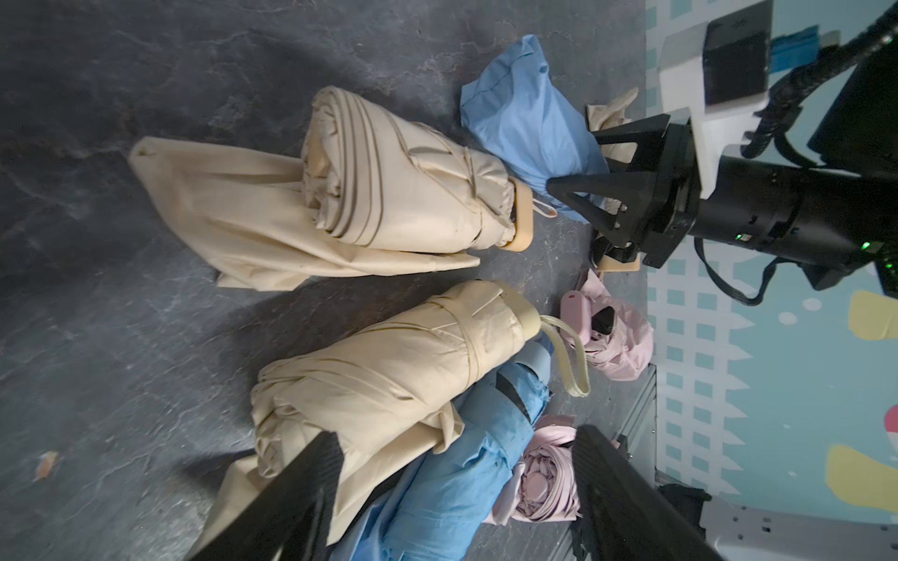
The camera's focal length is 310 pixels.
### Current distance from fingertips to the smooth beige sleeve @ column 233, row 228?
119 mm away.

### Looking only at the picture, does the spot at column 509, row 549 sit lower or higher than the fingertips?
The spot at column 509, row 549 is lower in the picture.

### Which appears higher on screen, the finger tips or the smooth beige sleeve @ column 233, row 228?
In the frame, the smooth beige sleeve @ column 233, row 228 appears higher than the finger tips.

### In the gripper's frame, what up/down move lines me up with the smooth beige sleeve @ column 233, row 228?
It's 45 mm up.

